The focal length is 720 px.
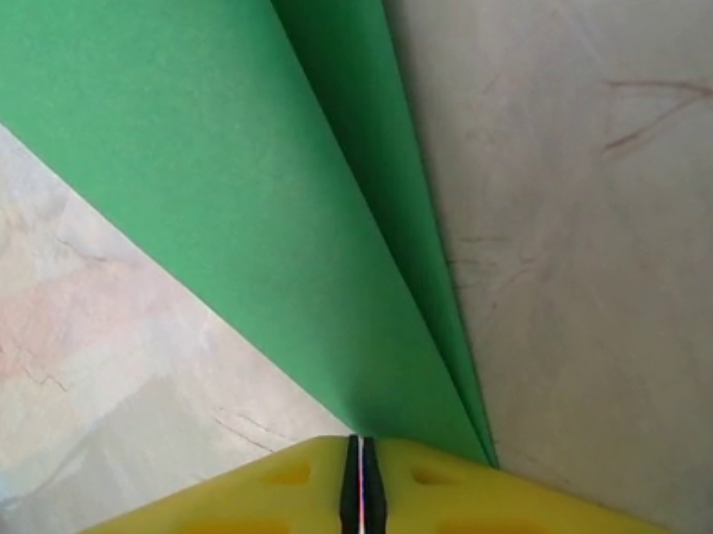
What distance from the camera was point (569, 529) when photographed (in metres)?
0.068

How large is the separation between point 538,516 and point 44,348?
0.158m

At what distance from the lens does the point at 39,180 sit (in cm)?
15.2

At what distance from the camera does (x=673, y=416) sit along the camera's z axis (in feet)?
0.206

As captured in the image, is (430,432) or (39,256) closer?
(430,432)

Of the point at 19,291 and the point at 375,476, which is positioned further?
the point at 19,291

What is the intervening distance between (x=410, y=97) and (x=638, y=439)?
38 mm

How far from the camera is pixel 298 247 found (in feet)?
0.274

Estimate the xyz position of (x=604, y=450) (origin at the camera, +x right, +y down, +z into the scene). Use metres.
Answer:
(0.024, 0.017, 0.070)

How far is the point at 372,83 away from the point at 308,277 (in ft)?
0.086

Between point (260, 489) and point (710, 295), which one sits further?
point (260, 489)

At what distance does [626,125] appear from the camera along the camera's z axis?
0.055m

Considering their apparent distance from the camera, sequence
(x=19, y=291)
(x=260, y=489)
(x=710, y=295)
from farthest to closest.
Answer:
(x=19, y=291) → (x=260, y=489) → (x=710, y=295)

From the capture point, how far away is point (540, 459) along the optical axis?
0.076m

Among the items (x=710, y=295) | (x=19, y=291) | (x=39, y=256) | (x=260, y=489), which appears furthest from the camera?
(x=19, y=291)

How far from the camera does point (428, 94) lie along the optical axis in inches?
2.67

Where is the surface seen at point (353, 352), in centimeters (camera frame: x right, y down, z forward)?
(0.0, 1.0, 8.6)

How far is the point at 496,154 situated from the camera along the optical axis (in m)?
0.065

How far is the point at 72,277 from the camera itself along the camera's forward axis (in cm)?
15.8

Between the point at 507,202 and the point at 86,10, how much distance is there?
5.9 centimetres

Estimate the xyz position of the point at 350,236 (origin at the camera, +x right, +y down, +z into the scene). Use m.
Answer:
(-0.001, -0.003, 0.078)

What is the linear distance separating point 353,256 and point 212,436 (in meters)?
0.069

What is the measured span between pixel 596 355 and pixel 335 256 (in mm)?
30
